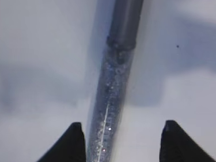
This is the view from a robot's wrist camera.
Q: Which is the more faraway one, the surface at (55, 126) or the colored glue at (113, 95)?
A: the surface at (55, 126)
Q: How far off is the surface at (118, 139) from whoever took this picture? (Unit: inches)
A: around 6.7 in
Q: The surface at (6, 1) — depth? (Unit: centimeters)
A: around 14.2 cm
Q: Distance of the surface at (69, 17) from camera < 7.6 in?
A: yes
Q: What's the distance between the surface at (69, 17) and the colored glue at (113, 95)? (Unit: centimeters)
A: around 4.6 cm
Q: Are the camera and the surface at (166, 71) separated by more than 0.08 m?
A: yes
